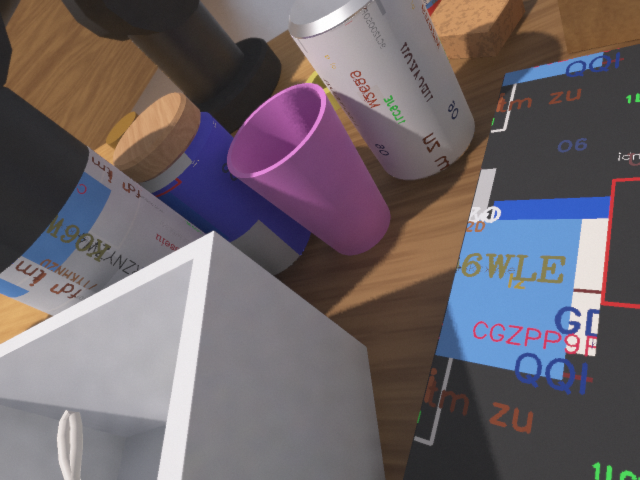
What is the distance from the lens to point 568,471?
148 millimetres

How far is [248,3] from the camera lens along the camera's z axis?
2813 millimetres

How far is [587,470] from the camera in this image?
0.146 meters

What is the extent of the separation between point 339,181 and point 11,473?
0.791 ft

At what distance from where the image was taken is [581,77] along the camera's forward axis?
0.769 ft

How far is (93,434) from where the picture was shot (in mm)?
283

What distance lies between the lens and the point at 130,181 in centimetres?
21.0

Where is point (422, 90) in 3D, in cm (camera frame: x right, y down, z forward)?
(5.5, -8.0, 23.0)

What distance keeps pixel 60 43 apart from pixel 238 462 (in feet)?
10.592

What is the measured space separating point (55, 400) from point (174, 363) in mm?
86

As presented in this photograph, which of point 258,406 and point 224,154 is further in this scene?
point 224,154

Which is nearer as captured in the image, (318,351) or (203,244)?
(203,244)

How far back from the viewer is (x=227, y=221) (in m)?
0.260

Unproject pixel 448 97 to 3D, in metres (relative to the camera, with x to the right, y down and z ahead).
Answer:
(0.073, -0.080, 0.243)

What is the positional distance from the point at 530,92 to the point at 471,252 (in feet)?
0.355

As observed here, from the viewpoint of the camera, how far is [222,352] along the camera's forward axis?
0.446 ft

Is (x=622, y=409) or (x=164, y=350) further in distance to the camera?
(x=164, y=350)
